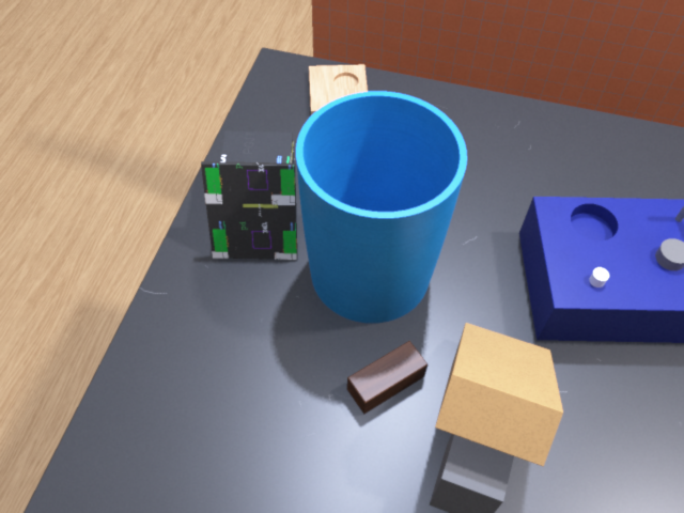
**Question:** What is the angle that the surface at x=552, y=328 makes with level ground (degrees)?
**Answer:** 90

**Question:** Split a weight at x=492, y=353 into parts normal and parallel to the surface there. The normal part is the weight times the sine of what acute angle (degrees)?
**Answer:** 45

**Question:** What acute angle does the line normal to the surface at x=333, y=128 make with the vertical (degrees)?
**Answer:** 89

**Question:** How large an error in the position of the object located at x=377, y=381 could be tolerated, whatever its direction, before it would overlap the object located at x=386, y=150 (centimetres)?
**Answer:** 3

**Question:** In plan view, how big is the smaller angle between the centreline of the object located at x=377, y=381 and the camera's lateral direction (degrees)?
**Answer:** 33

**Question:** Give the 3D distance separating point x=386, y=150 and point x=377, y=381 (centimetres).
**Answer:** 19

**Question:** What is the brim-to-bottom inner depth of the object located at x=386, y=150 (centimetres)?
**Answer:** 16

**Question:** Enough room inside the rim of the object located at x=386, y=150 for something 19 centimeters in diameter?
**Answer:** no

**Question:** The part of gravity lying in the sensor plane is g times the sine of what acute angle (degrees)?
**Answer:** 34

